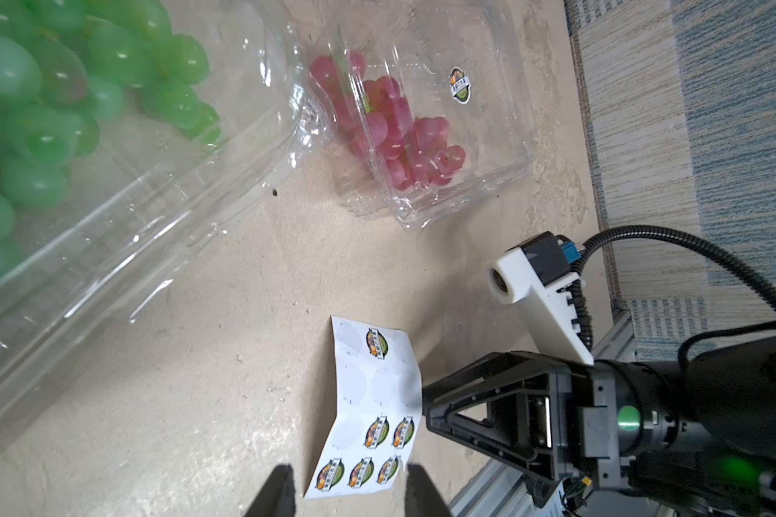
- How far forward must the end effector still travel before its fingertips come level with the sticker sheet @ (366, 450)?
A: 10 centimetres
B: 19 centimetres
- A
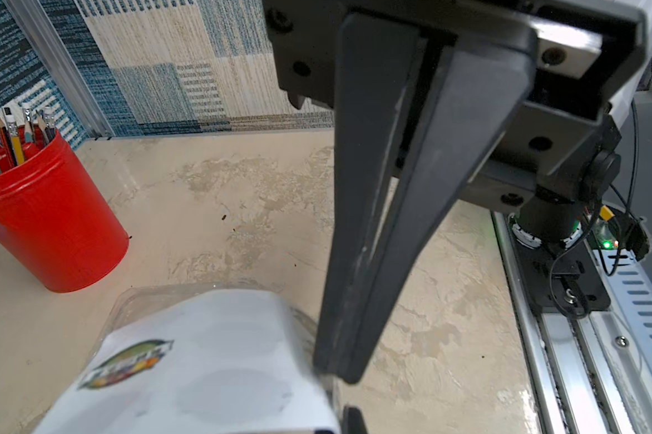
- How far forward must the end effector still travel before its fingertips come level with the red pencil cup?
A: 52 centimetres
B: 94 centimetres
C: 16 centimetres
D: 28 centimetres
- D
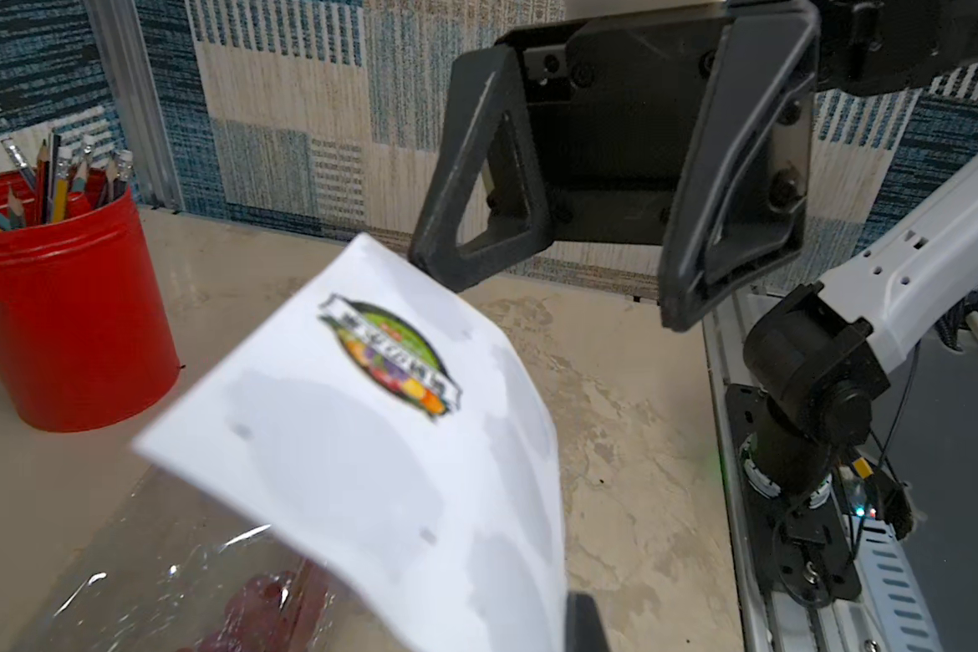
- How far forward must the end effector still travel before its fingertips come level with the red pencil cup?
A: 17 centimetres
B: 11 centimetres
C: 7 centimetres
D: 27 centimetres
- D
